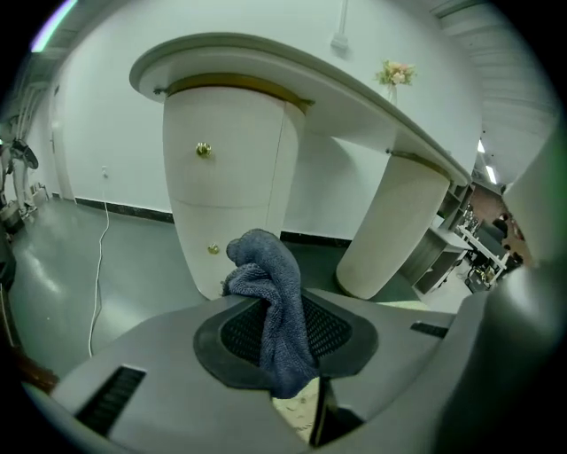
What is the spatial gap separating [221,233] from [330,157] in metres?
0.712

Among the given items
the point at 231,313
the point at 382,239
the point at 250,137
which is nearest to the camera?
the point at 231,313

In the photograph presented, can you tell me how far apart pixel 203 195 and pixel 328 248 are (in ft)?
3.114

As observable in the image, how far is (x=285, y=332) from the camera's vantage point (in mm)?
89

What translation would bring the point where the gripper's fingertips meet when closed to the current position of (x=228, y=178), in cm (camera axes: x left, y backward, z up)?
(10.9, -12.1, 14.0)

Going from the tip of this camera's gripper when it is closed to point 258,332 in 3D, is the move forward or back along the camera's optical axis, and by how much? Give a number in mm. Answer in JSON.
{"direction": "back", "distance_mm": 21}

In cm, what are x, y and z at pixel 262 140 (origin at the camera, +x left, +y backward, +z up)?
(3.7, -22.2, 15.8)

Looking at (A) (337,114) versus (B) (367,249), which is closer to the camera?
(A) (337,114)

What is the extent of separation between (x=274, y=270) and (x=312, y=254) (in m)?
0.872

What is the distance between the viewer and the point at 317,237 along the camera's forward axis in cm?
99.1

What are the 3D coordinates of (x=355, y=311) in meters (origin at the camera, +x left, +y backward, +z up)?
(-0.043, -0.064, -0.050)

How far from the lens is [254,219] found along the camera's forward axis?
0.314 m

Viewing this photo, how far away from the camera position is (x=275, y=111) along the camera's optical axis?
0.200 meters

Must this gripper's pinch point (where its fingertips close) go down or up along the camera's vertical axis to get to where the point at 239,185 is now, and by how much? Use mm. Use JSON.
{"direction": "up", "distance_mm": 131}

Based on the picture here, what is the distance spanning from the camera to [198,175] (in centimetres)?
21.1

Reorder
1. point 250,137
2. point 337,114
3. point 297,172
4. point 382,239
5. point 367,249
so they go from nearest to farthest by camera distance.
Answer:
point 250,137, point 337,114, point 382,239, point 367,249, point 297,172

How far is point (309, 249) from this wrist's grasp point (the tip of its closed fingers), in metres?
0.881

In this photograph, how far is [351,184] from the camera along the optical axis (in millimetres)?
786

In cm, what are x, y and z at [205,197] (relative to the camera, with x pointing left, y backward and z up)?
(15.2, -23.8, 5.5)

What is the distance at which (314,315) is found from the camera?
8.2 centimetres

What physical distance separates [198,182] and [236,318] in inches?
9.52

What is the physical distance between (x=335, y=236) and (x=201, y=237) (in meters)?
0.935

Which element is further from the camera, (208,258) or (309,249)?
(309,249)

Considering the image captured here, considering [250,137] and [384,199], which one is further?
[384,199]

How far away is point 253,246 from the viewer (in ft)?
0.360

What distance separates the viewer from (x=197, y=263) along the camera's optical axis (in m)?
0.363

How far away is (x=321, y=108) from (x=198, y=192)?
1.295 ft
